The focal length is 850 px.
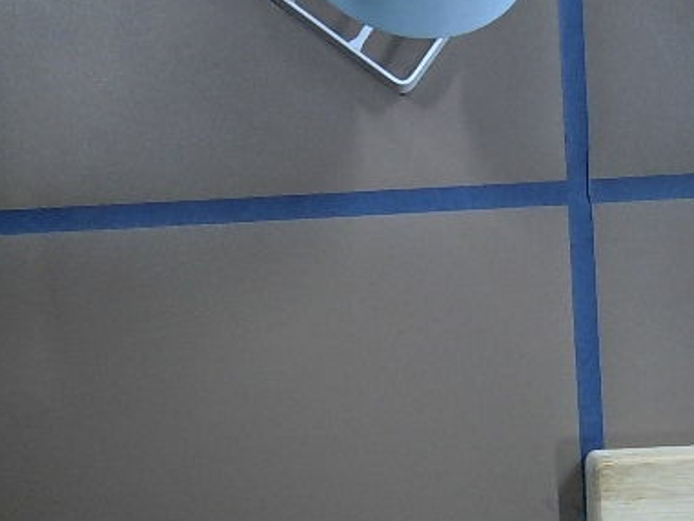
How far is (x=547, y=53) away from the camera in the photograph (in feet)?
1.133

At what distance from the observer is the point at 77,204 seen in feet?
1.160

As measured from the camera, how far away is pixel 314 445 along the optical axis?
341mm

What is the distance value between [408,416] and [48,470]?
0.147 meters

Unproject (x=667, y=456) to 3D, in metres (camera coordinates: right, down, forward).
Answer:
(0.126, 0.077, 0.320)

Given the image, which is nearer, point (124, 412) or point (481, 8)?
point (481, 8)

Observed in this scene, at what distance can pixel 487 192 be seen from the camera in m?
0.344

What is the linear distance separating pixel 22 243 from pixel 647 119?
0.844 ft

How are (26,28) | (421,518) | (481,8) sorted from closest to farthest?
(481,8), (421,518), (26,28)

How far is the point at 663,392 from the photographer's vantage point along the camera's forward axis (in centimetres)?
33.3

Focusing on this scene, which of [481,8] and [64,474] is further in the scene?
[64,474]

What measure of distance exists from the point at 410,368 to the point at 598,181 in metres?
0.108

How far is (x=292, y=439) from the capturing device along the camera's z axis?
0.342m

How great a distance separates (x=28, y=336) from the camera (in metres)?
0.351

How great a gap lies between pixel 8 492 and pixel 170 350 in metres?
0.087

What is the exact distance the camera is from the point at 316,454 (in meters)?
0.341

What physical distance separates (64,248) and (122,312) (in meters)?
0.035

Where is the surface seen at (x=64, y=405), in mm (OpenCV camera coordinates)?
(-114, 59, 349)

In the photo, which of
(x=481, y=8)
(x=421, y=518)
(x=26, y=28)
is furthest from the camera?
(x=26, y=28)

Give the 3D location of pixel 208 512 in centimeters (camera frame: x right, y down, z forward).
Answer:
(-5.6, 10.2, 34.2)

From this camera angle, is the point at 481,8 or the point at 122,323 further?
the point at 122,323

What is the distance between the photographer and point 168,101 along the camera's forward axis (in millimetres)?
354

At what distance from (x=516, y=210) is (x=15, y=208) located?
20.2 centimetres
